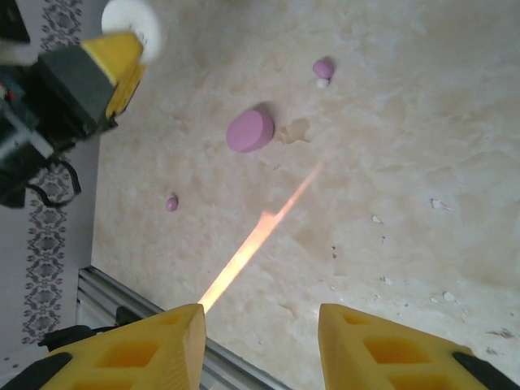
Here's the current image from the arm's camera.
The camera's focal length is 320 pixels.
For this image, determine the depth of the white disc near (123, 15). [m] Roughly is fine. Number only.
Answer:
0.24
sideways offset the white disc near (123, 15) vs gripper
[m] Roughly is fine. Number only. Count right as positive.
Answer:
-0.10
